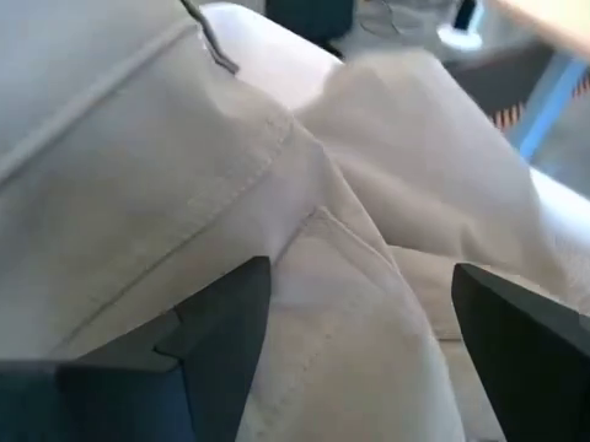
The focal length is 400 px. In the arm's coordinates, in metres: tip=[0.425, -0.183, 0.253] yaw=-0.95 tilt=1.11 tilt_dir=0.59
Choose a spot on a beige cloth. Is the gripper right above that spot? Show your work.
Beige cloth: at (177, 146)
Where the gripper would land: (353, 313)
Gap right in the image ≈ -0.054 m
Gap up in the image ≈ 0.033 m
Image right, in the arm's axes = (cos(yaw), sin(yaw)) = (cos(-0.95), sin(-0.95)) = (0.582, -0.813)
Image up, in the arm's axes = (-sin(yaw), cos(yaw)) = (0.813, 0.582)
Move = gap right * image right + gap up * image up = -0.054 * (0.582, -0.813) + 0.033 * (0.813, 0.582) = (-0.005, 0.063) m
Target = tip + move = (0.425, -0.183) + (-0.005, 0.063) = (0.420, -0.120) m
Length of the move = sqrt((-0.005)^2 + 0.063^2) = 0.063 m
Lined up (within 0.02 m)? 0.063 >= 0.02, so no
